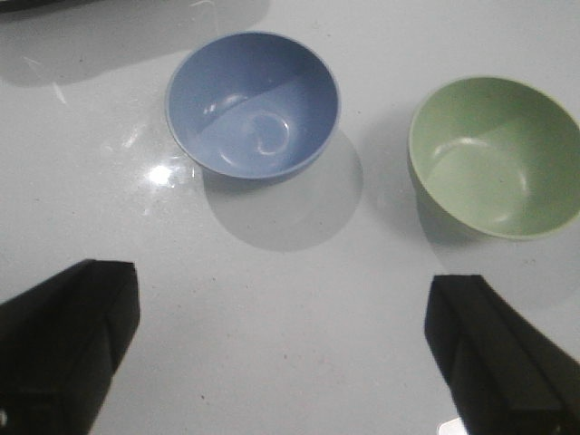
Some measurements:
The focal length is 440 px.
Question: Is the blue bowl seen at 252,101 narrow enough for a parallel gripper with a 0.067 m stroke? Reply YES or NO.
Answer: NO

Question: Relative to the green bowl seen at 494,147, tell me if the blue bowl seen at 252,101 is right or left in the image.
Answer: left

